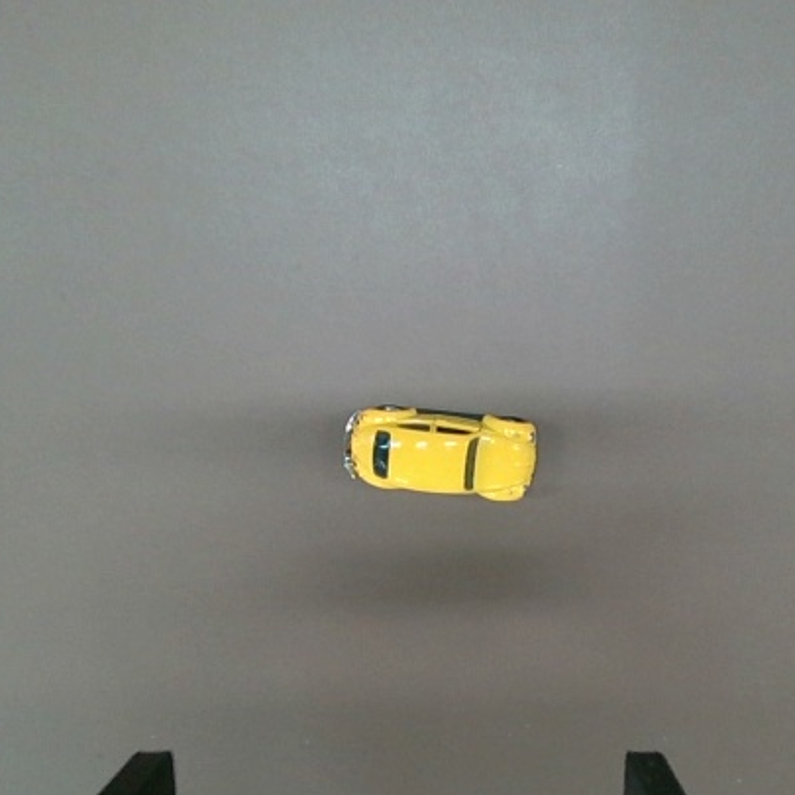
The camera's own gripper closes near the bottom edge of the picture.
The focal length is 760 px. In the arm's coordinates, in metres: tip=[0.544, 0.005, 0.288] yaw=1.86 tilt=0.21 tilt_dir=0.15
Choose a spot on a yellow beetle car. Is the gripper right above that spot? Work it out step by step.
Yellow beetle car: at (399, 448)
Where the gripper would land: (444, 453)
Error right in the picture: about -0.025 m
Error up in the picture: about 0.002 m
Picture right, in the arm's axes = (cos(yaw), sin(yaw)) = (cos(1.86), sin(1.86)) = (-0.285, 0.958)
Picture up, in the arm's axes = (-sin(yaw), cos(yaw)) = (-0.958, -0.285)
Move = error right * picture right + error up * picture up = -0.025 * (-0.285, 0.958) + 0.002 * (-0.958, -0.285) = (0.005, -0.025) m
New position = tip + move = (0.544, 0.005) + (0.005, -0.025) = (0.549, -0.020) m
Length of the move = sqrt(0.005^2 + (-0.025)^2) = 0.025 m
Lined up (within 0.02 m)? 0.025 >= 0.02, so no
